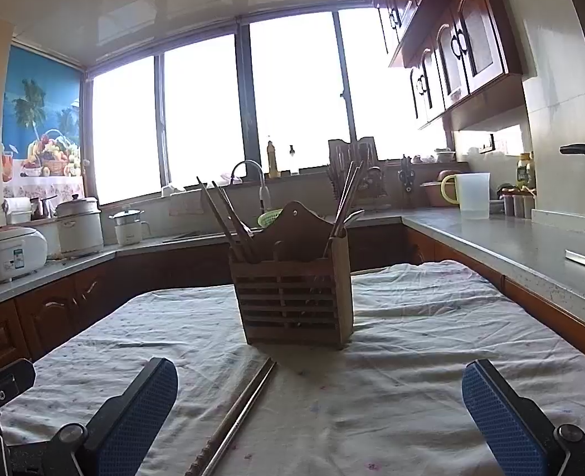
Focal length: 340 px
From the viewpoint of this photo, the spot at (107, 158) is 215.8 cm away.
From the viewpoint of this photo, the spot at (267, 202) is 184.1 cm away.
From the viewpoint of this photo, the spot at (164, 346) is 44.6 cm away.
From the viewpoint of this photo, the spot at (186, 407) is 29.1 cm away.
